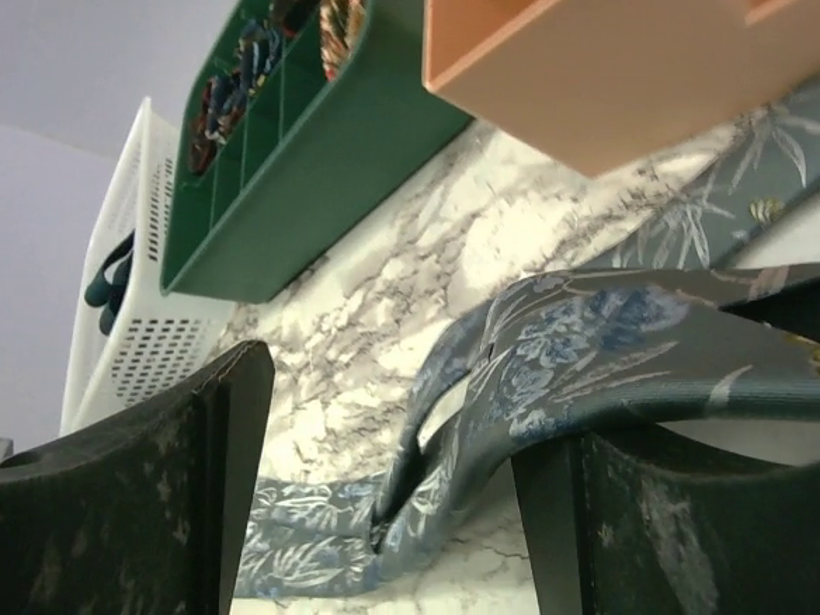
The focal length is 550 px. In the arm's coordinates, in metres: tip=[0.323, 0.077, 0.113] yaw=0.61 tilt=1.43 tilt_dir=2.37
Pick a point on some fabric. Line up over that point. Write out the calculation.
Fabric: at (603, 344)
Going straight down, the gripper lands at: (598, 406)
Error right in the picture: about 0.057 m
Error up in the picture: about -0.011 m, after correcting for the viewing angle (in raw pixels, the point is above the landing spot)
Picture right, in the arm's axes = (cos(yaw), sin(yaw)) = (cos(0.61), sin(0.61)) = (0.820, 0.573)
Picture up, in the arm's axes = (-sin(yaw), cos(yaw)) = (-0.573, 0.820)
Move = error right * picture right + error up * picture up = 0.057 * (0.820, 0.573) + (-0.011) * (-0.573, 0.820) = (0.053, 0.024) m
New position = tip + move = (0.323, 0.077) + (0.053, 0.024) = (0.376, 0.101) m
Length of the move = sqrt(0.053^2 + 0.024^2) = 0.058 m
Already lined up (within 0.02 m)? 0.058 >= 0.02, so no
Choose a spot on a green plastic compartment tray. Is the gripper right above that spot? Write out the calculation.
Green plastic compartment tray: at (319, 150)
Going straight down, the gripper lands at: (598, 406)
Error right in the picture: about -0.096 m
Error up in the picture: about 0.149 m
Picture right, in the arm's axes = (cos(yaw), sin(yaw)) = (cos(0.61), sin(0.61)) = (0.820, 0.573)
Picture up, in the arm's axes = (-sin(yaw), cos(yaw)) = (-0.573, 0.820)
Move = error right * picture right + error up * picture up = -0.096 * (0.820, 0.573) + 0.149 * (-0.573, 0.820) = (-0.164, 0.067) m
New position = tip + move = (0.323, 0.077) + (-0.164, 0.067) = (0.159, 0.144) m
Length of the move = sqrt((-0.164)^2 + 0.067^2) = 0.177 m
Lined up (within 0.02 m)? 0.177 >= 0.02, so no
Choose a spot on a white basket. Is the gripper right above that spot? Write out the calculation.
White basket: at (163, 337)
Going straight down, the gripper lands at: (598, 406)
Error right in the picture: about -0.388 m
Error up in the picture: about 0.132 m
Picture right, in the arm's axes = (cos(yaw), sin(yaw)) = (cos(0.61), sin(0.61)) = (0.820, 0.573)
Picture up, in the arm's axes = (-sin(yaw), cos(yaw)) = (-0.573, 0.820)
Move = error right * picture right + error up * picture up = -0.388 * (0.820, 0.573) + 0.132 * (-0.573, 0.820) = (-0.394, -0.114) m
New position = tip + move = (0.323, 0.077) + (-0.394, -0.114) = (-0.071, -0.037) m
Length of the move = sqrt((-0.394)^2 + (-0.114)^2) = 0.410 m
Lined up (within 0.02 m)? 0.410 >= 0.02, so no
